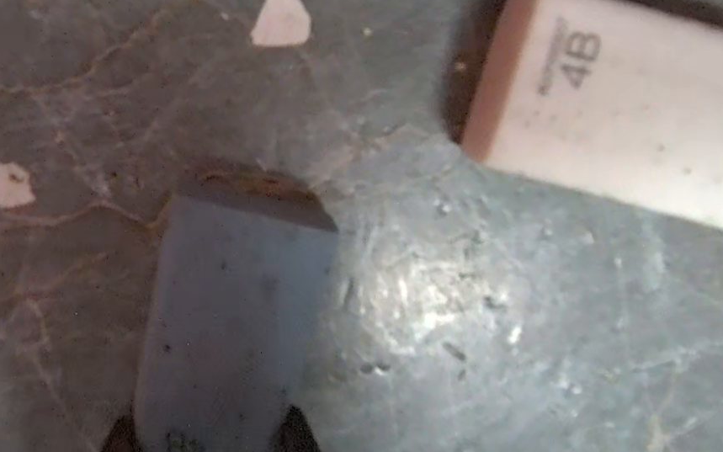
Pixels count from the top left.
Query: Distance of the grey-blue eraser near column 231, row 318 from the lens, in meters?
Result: It's about 0.084 m away.
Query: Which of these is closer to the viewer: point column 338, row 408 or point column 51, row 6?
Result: Point column 51, row 6, it seems.
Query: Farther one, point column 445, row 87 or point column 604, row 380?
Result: That's point column 604, row 380.
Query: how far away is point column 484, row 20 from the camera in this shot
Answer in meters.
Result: It's roughly 0.089 m from the lens.
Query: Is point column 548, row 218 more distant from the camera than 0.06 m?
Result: Yes
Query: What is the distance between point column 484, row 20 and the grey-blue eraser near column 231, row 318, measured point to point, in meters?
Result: 0.056 m
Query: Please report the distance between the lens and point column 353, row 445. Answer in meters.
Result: It's roughly 0.108 m from the lens.
